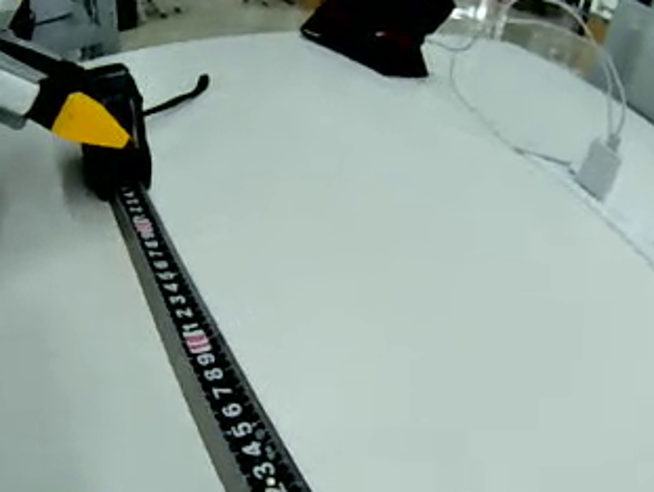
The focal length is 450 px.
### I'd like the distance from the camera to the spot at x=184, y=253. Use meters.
~0.25 meters

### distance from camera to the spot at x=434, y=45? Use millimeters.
~696 millimeters

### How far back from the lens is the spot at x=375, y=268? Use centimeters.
~26 centimeters

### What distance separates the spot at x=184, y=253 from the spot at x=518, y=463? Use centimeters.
~21 centimeters

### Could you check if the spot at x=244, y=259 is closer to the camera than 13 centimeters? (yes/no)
no

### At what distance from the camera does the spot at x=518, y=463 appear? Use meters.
~0.18 meters

